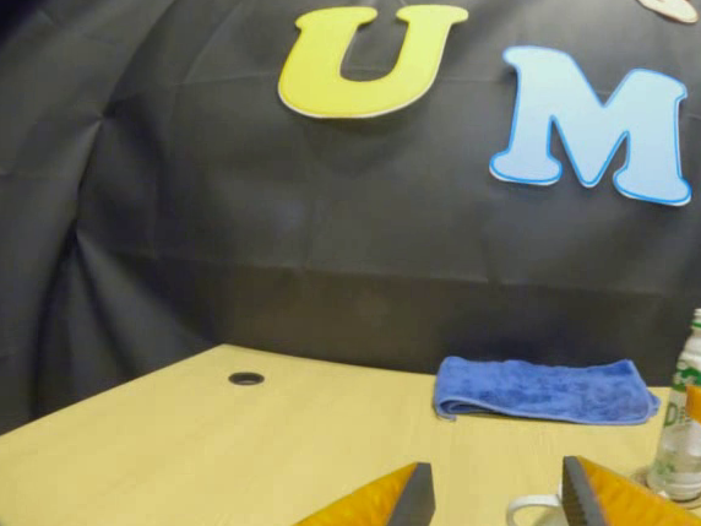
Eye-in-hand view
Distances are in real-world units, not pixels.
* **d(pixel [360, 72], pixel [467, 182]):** 32.6 centimetres
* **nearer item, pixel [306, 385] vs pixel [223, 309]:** Pixel [306, 385]
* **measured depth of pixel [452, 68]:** 65.1 centimetres
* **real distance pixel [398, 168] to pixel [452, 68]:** 26.0 centimetres
